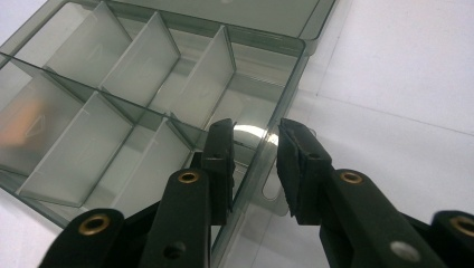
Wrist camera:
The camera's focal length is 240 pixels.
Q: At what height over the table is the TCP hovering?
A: 3.4cm
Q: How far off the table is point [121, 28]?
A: 2.0cm
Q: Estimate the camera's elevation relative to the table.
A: 13.9cm
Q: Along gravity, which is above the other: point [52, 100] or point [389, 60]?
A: point [52, 100]
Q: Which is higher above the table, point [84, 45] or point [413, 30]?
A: point [84, 45]
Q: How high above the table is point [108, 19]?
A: 3.1cm
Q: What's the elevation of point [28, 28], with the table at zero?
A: 3.7cm
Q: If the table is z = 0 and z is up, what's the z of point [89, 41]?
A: 3.0cm
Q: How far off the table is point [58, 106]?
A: 1.9cm
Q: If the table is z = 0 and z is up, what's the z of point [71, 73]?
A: 2.7cm
